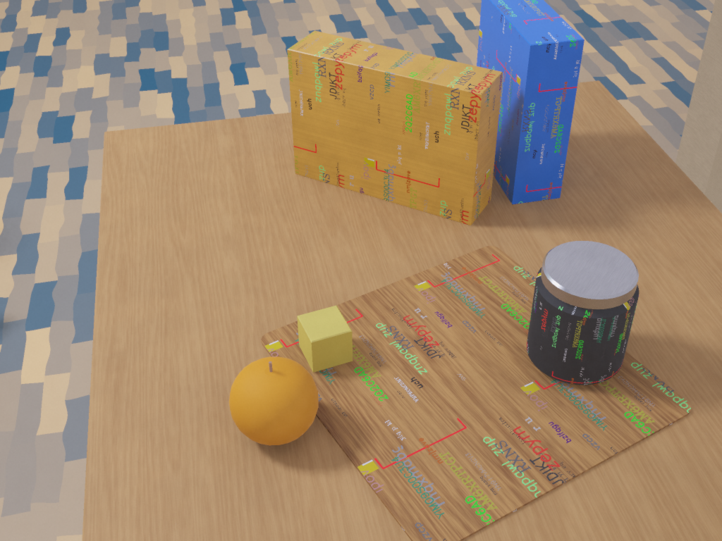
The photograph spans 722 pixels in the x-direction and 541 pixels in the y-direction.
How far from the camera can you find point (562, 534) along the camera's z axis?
683 millimetres

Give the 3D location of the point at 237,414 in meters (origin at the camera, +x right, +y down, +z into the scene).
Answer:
(-0.101, 0.118, 0.726)

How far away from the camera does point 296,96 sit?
1.028m

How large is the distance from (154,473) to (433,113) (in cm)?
47.0

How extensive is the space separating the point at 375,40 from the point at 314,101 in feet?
7.738

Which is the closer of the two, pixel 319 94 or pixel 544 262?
pixel 544 262

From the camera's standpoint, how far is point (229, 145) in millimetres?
1156

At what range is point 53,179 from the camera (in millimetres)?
2544

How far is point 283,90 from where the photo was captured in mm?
2969

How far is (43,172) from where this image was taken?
101.35 inches

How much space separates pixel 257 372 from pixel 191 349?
14.5 centimetres

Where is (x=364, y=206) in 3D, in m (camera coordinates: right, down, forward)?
(0.005, -0.076, 1.042)

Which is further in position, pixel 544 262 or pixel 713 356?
pixel 713 356

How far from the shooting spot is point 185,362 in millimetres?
837

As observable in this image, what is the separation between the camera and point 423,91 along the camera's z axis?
93.9 cm

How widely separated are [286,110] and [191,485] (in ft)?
7.375

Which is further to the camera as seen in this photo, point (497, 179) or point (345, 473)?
point (497, 179)
